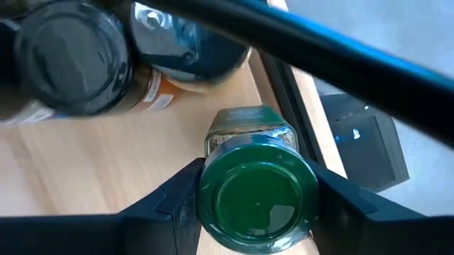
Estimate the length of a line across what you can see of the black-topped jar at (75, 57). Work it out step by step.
Real size ≈ 3.9 cm
Opposite edges: (15, 57), (131, 57)
Size in the image = 131 - 15 = 116 px
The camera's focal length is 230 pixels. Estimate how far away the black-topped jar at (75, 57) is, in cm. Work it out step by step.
Depth = focal length · real size / size in the image = 230 · 3.9 / 116 = 7.7 cm
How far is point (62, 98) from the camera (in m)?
0.081
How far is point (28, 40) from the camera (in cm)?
7.8
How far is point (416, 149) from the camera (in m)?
1.155
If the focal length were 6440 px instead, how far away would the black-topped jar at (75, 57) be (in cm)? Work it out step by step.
Depth = focal length · real size / size in the image = 6440 · 3.9 / 116 = 216.5 cm
